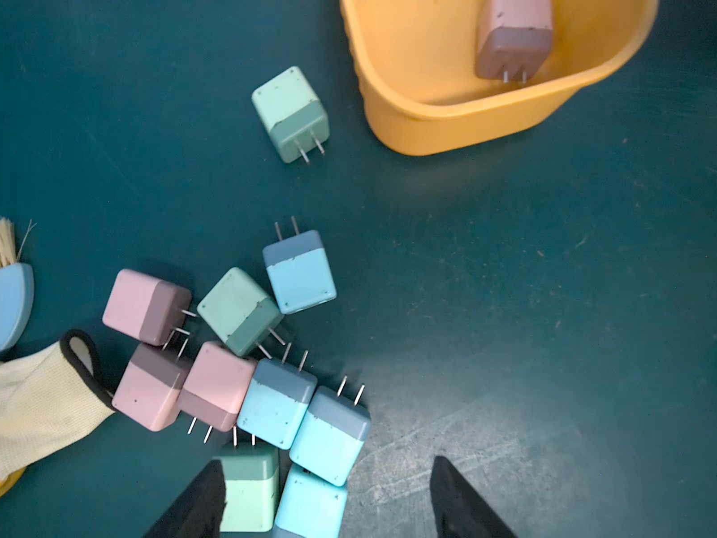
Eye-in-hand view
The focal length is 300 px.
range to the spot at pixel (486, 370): 22 cm
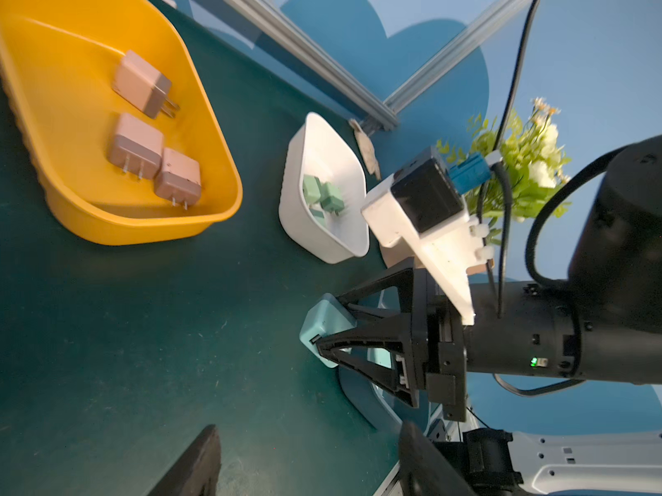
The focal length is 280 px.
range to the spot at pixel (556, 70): 62 cm
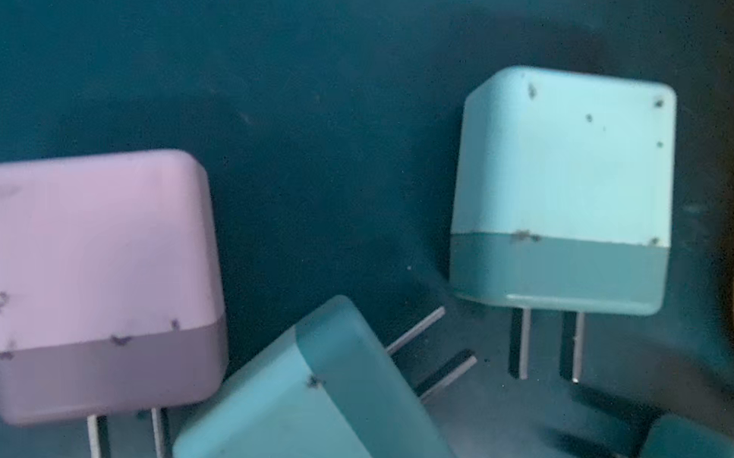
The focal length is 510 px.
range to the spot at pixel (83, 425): 12 cm
